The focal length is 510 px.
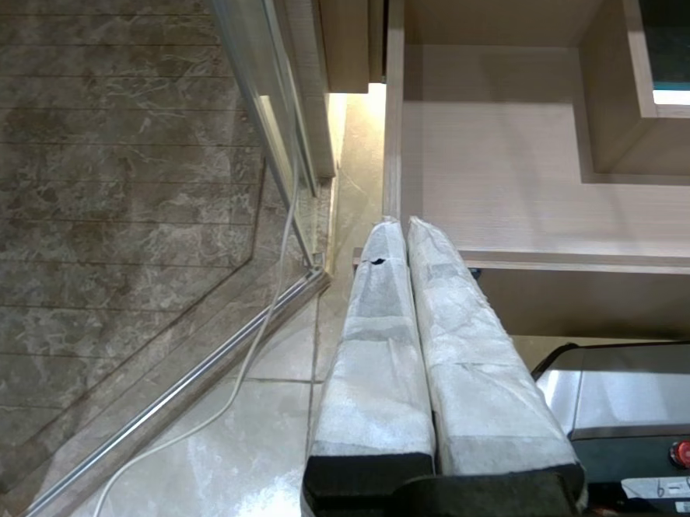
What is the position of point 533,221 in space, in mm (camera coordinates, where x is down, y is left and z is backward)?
(-44, -227, -612)

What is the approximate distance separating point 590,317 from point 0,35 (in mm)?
1240

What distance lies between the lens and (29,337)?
2.664ft

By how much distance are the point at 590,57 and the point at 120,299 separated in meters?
0.78

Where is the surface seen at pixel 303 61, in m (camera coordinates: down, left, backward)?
(-0.241, 0.053, -0.623)

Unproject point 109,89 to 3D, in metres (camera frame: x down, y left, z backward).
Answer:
(-0.336, 0.470, -1.012)

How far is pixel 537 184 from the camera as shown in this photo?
0.63 metres

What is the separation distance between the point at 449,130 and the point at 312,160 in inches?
9.62

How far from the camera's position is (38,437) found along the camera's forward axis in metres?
0.76

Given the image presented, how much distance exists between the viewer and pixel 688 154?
0.59 m

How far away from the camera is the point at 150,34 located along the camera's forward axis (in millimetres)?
1054

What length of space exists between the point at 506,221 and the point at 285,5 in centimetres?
35.2

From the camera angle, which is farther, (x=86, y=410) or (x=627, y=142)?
(x=86, y=410)

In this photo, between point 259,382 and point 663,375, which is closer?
point 663,375

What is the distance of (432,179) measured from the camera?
641mm

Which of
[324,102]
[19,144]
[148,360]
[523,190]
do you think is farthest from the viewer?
[19,144]

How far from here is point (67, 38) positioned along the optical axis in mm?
1060

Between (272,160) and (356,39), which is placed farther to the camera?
(356,39)

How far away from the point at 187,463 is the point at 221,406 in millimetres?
94

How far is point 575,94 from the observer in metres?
0.67

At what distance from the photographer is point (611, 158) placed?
609mm

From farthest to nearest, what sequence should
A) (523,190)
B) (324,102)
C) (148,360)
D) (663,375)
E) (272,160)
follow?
(148,360), (324,102), (523,190), (663,375), (272,160)

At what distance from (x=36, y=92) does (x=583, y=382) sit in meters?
1.09
